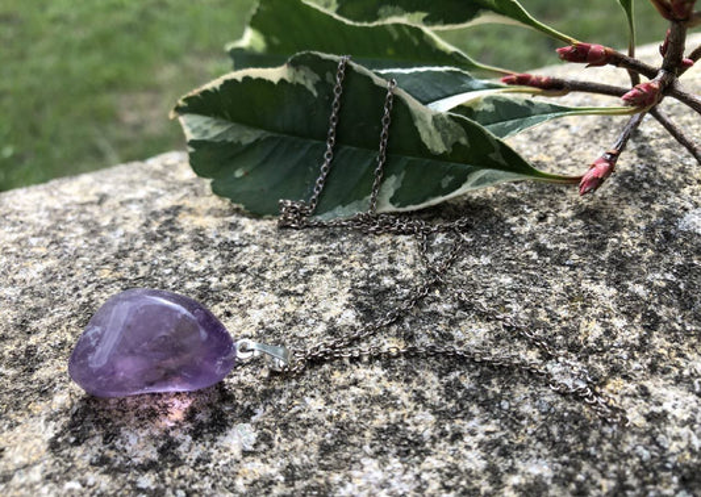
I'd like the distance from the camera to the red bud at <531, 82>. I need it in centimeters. approx. 19.9 centimeters
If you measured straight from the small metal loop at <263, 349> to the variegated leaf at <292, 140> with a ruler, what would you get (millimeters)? approx. 52 millimeters
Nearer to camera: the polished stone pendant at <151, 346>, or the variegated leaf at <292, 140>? the polished stone pendant
